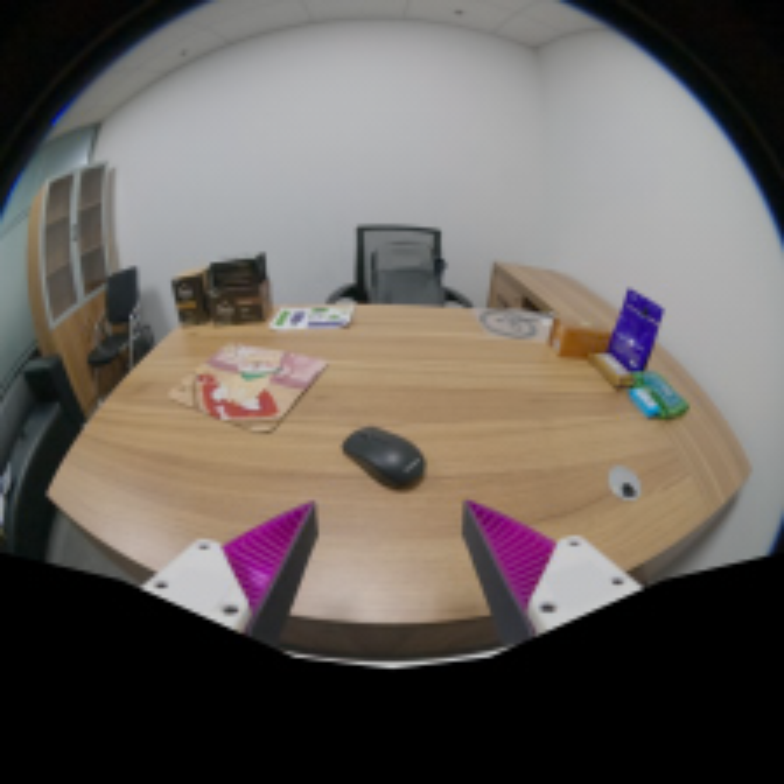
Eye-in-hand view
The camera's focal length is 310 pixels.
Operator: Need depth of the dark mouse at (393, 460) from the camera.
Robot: about 34.2 cm
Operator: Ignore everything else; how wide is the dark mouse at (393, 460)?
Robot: about 5.9 cm
